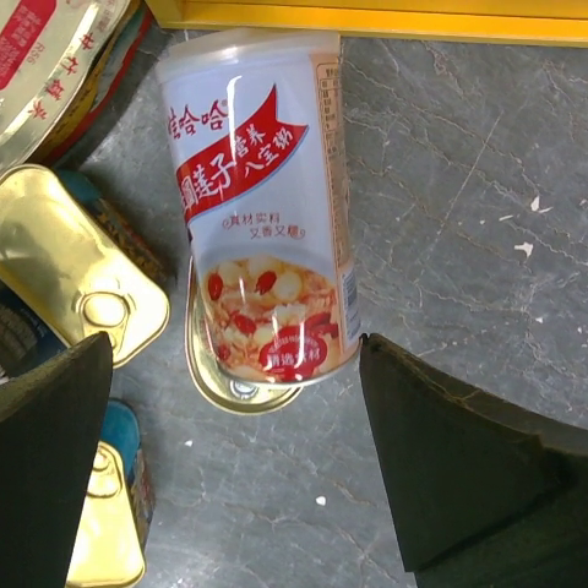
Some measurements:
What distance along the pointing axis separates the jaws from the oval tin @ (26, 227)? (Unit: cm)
The fingertips would draw level with the oval tin @ (26, 227) after a forward move of 8.1 centimetres.
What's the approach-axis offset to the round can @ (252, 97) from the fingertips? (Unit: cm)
To be level with the round can @ (252, 97), the gripper must still advance 5.7 centimetres.
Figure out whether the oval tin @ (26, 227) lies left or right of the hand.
To bring the tool in line with the oval tin @ (26, 227), nudge it left.
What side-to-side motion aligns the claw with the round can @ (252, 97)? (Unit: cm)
The side offset from the fingertips to the round can @ (252, 97) works out to 0.6 centimetres to the right.
